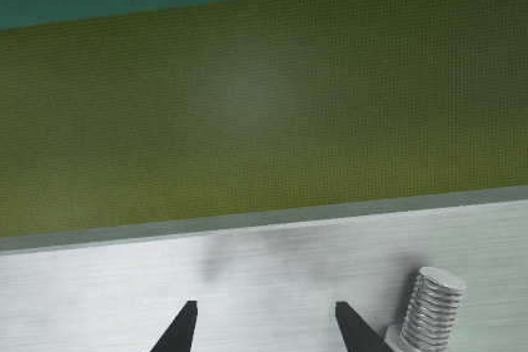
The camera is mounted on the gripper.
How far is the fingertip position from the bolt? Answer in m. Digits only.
0.076
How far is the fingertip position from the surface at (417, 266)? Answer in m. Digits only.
0.082
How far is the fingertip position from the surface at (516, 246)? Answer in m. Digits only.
0.132
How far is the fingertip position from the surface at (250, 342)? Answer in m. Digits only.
0.033
